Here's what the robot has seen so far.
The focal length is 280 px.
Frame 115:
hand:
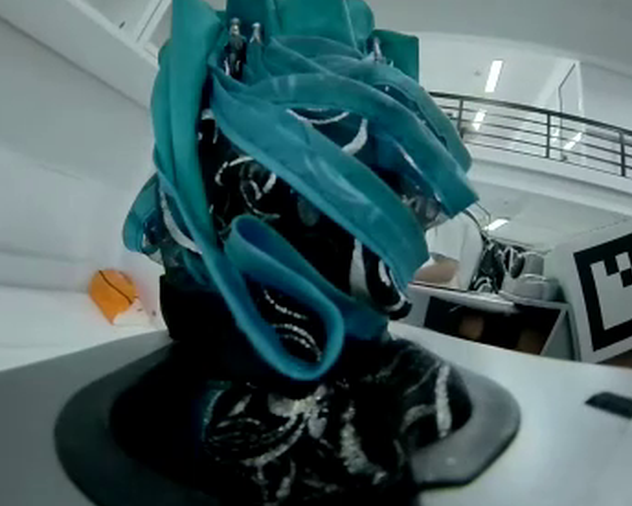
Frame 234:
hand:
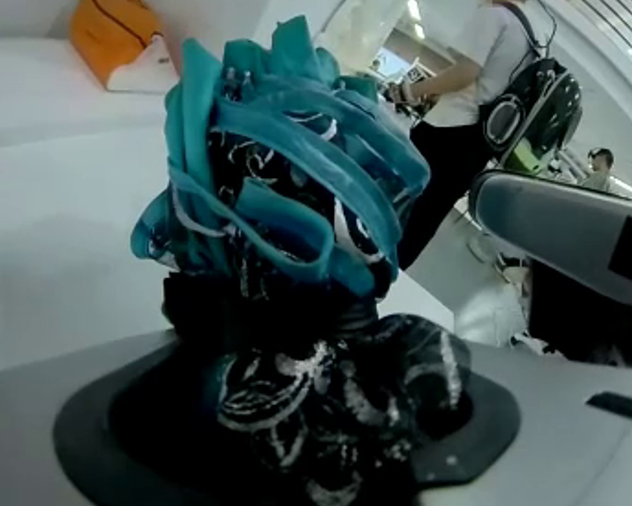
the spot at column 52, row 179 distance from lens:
0.14 m.
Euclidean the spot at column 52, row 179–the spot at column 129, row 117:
0.11 m.
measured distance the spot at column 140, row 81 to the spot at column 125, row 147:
0.09 m.
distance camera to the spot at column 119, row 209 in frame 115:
0.61 m.
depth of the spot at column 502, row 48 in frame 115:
3.10 m.
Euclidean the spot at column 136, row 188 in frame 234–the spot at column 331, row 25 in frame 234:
0.98 m.
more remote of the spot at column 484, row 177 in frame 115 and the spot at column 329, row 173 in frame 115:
The spot at column 484, row 177 in frame 115.
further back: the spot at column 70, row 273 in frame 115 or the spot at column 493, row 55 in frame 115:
The spot at column 493, row 55 in frame 115.
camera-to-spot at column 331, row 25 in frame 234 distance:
0.77 m.
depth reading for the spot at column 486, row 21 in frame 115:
2.96 m.
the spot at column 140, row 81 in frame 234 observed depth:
0.22 m.
